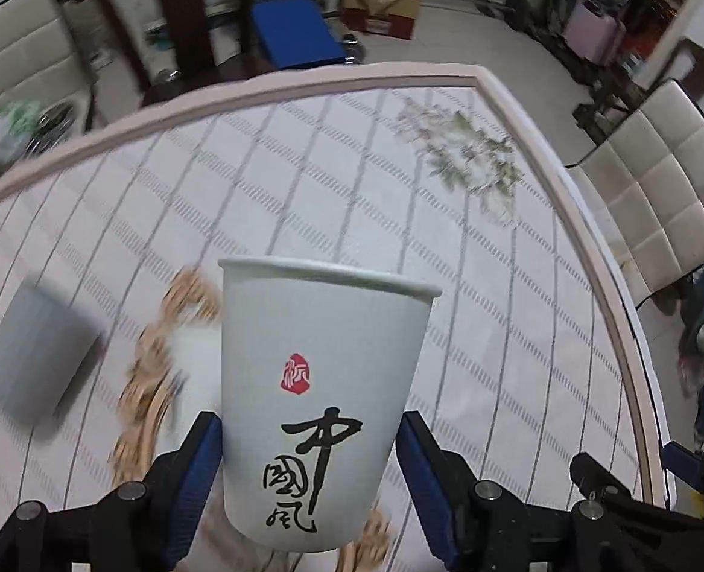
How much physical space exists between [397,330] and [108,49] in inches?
93.20

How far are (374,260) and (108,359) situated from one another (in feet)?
0.846

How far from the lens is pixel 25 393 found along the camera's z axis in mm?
191

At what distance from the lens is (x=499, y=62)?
1756mm

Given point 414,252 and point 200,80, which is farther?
point 200,80

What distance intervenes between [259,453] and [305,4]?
1.781 m

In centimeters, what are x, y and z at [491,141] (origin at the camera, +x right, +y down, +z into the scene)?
(18.0, -18.4, 42.3)

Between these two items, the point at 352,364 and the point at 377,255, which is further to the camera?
the point at 377,255

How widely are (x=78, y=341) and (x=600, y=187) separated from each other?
1.122 metres

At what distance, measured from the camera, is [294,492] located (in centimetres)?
9.3

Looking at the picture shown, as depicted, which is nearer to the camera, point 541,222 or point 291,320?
point 291,320

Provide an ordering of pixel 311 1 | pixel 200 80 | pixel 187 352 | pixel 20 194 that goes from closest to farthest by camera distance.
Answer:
1. pixel 187 352
2. pixel 20 194
3. pixel 200 80
4. pixel 311 1

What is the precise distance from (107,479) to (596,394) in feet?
1.591

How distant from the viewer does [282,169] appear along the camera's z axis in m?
0.362

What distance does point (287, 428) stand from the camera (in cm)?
9.1

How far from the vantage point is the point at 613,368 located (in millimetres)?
337

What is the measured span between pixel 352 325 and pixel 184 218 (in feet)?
0.967

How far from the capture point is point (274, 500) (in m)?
0.093

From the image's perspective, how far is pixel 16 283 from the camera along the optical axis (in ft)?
0.911

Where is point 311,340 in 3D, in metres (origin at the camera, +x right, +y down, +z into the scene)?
(-0.010, 0.013, 0.091)

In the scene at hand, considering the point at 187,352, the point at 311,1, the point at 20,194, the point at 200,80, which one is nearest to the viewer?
the point at 187,352

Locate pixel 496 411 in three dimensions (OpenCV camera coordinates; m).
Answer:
(0.132, 0.109, 0.303)

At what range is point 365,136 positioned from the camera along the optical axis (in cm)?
39.2
